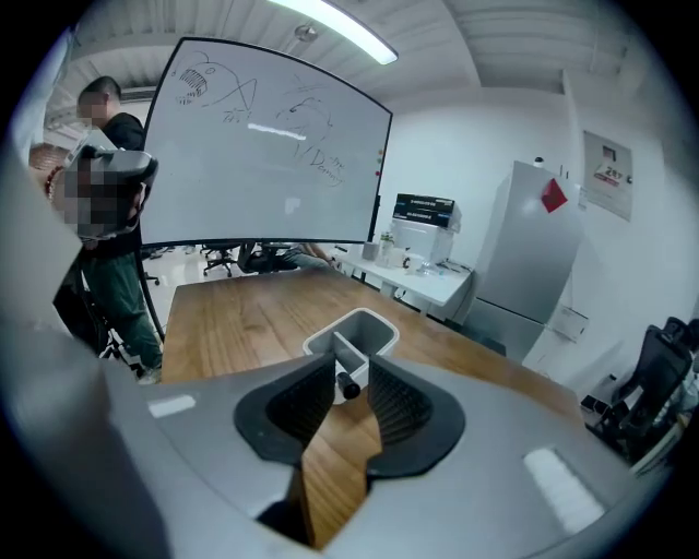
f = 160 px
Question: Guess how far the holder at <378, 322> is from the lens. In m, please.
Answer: Looking through the camera, the holder at <378, 322> is about 0.269 meters away.

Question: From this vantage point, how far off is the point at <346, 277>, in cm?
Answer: In this image, the depth of the point at <346, 277> is roughly 69.0 centimeters.

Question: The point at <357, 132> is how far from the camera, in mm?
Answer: The depth of the point at <357, 132> is 735 millimeters.

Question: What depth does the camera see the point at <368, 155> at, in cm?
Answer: The z-distance from the camera to the point at <368, 155> is 83.6 centimeters.

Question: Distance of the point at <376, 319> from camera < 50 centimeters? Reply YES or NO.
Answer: YES

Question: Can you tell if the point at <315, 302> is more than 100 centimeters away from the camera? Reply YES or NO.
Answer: NO

